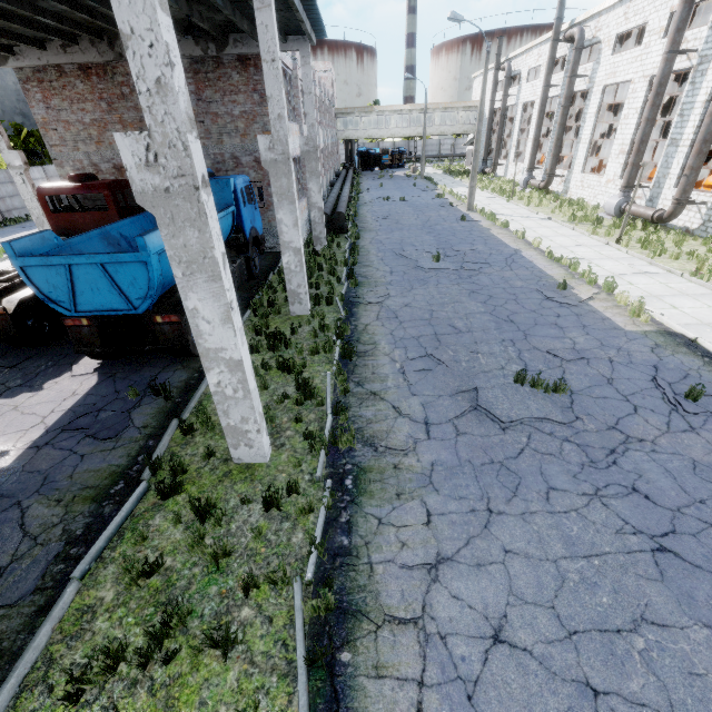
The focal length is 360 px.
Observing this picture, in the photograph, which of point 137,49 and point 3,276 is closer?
point 137,49

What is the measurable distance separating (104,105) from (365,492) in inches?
745

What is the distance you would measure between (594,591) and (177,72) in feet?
23.9

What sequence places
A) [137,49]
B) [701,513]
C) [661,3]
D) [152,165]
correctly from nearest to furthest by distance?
[137,49], [152,165], [701,513], [661,3]

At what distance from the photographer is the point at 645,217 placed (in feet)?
61.1

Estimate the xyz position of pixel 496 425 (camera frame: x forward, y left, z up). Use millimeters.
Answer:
(6703, -2650, -1309)

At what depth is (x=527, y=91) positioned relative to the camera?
3372 cm

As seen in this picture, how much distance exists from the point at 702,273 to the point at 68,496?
750 inches

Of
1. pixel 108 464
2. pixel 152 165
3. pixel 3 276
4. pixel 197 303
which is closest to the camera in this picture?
pixel 152 165

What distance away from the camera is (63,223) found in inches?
535

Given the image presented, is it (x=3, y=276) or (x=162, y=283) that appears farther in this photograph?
(x=3, y=276)

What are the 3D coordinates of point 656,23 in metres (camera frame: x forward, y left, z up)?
(19.02, -16.07, 17.74)

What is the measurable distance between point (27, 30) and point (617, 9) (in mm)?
30517

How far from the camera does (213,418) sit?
7211 mm

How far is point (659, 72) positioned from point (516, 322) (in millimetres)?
18016

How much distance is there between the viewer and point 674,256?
1420 cm

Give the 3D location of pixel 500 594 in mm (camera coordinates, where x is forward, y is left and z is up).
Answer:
(4262, -1725, -2857)

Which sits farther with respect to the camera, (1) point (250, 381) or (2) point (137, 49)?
(1) point (250, 381)

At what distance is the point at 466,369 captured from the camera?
828 cm

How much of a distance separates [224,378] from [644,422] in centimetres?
748

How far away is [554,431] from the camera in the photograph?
21.4 feet

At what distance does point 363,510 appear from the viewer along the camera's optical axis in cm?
530

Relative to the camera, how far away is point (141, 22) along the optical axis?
3.20 metres
